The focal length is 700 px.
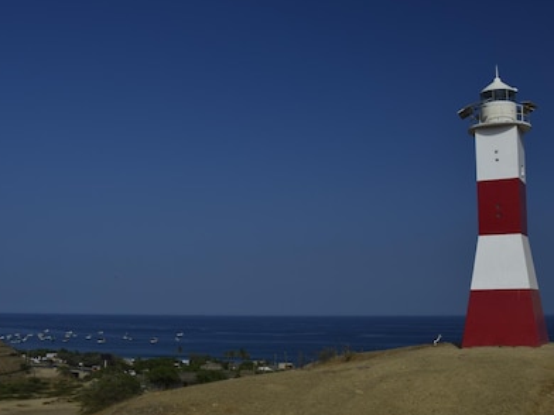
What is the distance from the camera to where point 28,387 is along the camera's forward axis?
66.3 metres

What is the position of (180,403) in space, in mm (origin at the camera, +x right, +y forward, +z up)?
(-2478, 17999, -5027)

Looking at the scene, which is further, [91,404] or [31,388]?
[31,388]

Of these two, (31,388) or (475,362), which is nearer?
(475,362)

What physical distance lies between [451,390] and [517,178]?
31.2 ft

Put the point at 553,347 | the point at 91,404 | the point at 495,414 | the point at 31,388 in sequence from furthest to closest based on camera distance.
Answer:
the point at 31,388, the point at 91,404, the point at 553,347, the point at 495,414

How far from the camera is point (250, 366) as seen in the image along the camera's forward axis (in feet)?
217

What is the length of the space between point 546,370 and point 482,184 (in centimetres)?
782

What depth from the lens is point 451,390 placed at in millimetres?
16767

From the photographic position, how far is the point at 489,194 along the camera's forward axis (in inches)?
930

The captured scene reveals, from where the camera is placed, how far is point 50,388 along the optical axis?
66.3 metres

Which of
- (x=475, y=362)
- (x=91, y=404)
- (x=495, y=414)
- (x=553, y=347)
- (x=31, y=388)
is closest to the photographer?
(x=495, y=414)

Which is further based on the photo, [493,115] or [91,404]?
[91,404]

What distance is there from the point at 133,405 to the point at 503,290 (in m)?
12.3

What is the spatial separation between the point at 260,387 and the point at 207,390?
1.55 meters

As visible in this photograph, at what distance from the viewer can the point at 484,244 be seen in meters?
23.4

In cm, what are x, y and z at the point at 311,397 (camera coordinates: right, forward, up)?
(87, 1753, -479)

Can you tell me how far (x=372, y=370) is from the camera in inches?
765

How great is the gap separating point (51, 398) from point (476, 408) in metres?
49.3

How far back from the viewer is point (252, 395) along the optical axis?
59.3 feet

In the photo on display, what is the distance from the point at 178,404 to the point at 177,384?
25978 millimetres

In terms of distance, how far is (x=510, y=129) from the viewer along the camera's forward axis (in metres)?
23.9

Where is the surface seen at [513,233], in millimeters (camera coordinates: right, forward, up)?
(7890, 23092, -872)
